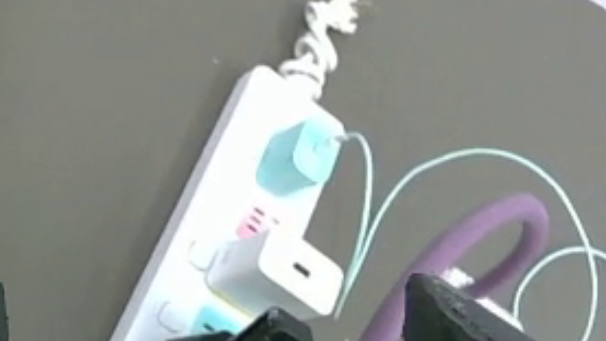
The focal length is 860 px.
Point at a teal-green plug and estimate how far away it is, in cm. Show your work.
Location: (300, 158)
Endpoints: (256, 175), (339, 142)
Apparent size = sqrt((339 - 256)**2 + (175 - 142)**2) = 89 px
True size ~ 5.8 cm
Depth = focal length * true size / apparent size = 860 * 5.8 / 89 = 56.0 cm
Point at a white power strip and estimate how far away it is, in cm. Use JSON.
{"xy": [257, 184], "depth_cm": 55.2}
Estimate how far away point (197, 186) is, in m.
0.537
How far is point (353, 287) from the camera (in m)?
0.601
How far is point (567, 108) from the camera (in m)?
0.771
